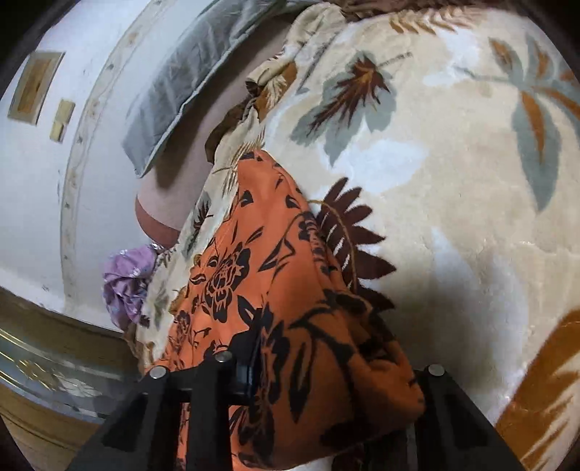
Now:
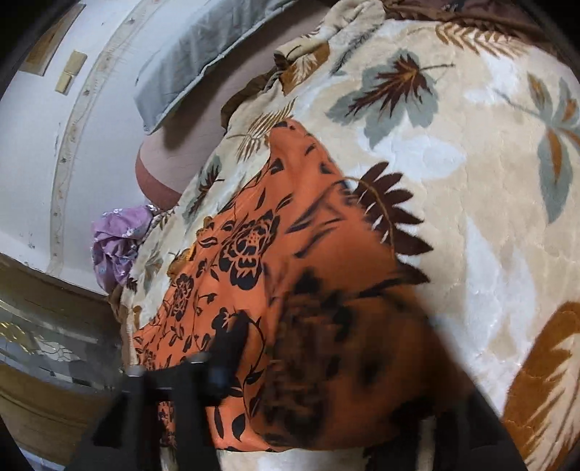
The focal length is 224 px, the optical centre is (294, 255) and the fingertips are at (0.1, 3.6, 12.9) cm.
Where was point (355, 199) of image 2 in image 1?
[313, 226]
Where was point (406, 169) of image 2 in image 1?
[364, 181]
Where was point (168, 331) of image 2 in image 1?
[172, 365]
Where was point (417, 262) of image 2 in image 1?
[380, 285]
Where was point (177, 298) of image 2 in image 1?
[178, 334]
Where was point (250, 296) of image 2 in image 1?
[226, 328]
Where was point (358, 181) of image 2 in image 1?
[320, 203]
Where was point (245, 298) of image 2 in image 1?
[223, 330]
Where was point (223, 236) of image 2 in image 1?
[210, 272]
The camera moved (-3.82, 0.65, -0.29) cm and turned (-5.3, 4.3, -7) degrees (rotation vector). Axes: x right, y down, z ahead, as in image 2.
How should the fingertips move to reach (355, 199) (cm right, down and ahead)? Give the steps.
Match in image 1: (313, 226)
Lens distortion: small
With the camera's turn undone = (313, 226) rotated by (5.3, -4.3, 7) degrees = (301, 206)
Parallax in x = 301 - 355 = -54 px
Pixels from centre = 301 - 294 = 7 px
Depth = (focal length * move right - pixels from centre * move ahead) / parallax = (224 * (-3.82) - 7 * (-0.29)) / (-54) = (-855.68 - (-2.03)) / (-54) = -853.65 / (-54) = 15.8 cm
Right of the camera ~ 4.5 cm
Down from the camera ~ -4.2 cm
From the fingertips = (right, down, depth) - fingertips = (4.5, -4.2, 15.8) - (0.1, 3.6, 12.9) = (4.4, -7.8, 2.9) cm
Between the fingers? no
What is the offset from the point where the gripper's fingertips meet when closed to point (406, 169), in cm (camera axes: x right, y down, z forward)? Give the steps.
Match in image 1: (364, 181)
Lens distortion: too large to triangulate
Depth by eye ~ 14.0 cm
Right of the camera ~ 8.2 cm
Down from the camera ~ -6.3 cm
From the fingertips = (right, down, depth) - fingertips = (8.2, -6.3, 14.0) - (0.1, 3.6, 12.9) = (8.1, -9.9, 1.1) cm
Between the fingers? no
